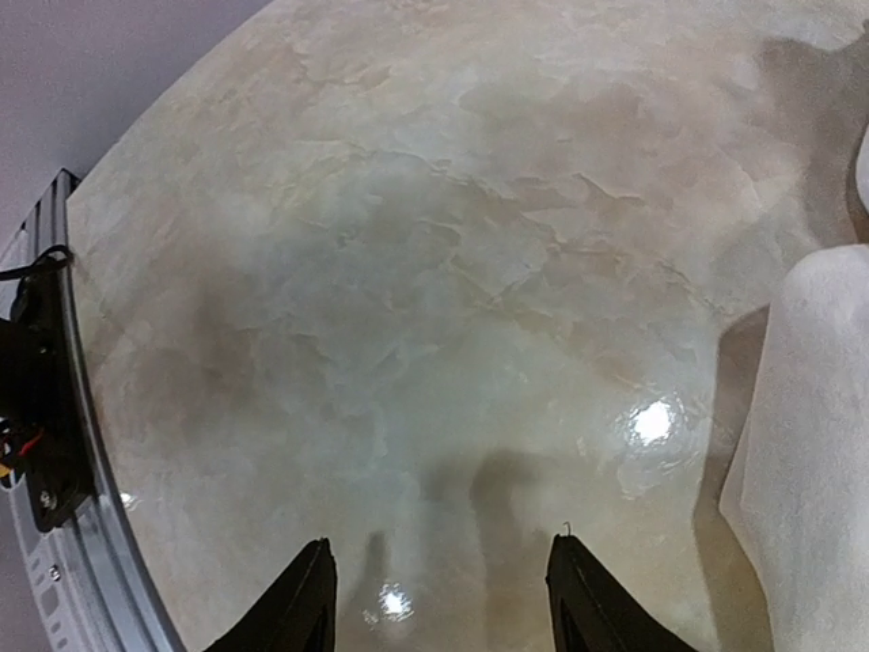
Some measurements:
<question>Were the metal rail at (94,428) dragged directly toward the gripper, would it drift right or left in this view?
Options: left | right</question>
<answer>right</answer>
<question>Does the white cloth at (815,450) come after or before the image centre in a left-to-right scan?
Options: before | after</question>
<answer>after</answer>
<question>Viewing the camera frame through a mirror by mistake, on which side of the gripper would the metal rail at (94,428) seem to be, right or left?
Options: right | left</question>
<answer>right</answer>
